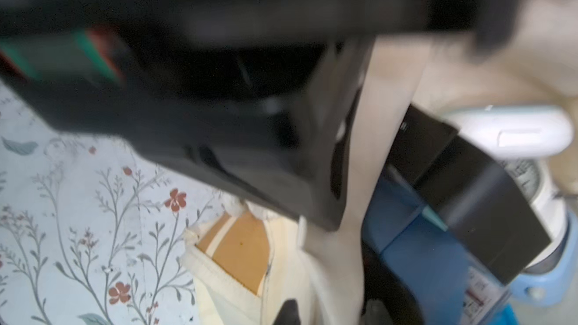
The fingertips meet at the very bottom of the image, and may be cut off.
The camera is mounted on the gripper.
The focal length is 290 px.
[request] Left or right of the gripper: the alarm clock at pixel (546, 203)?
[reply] right
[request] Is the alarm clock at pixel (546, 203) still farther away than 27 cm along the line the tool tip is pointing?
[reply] No
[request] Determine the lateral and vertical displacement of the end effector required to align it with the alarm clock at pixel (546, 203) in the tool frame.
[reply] 17.0 cm to the right; 5.2 cm down
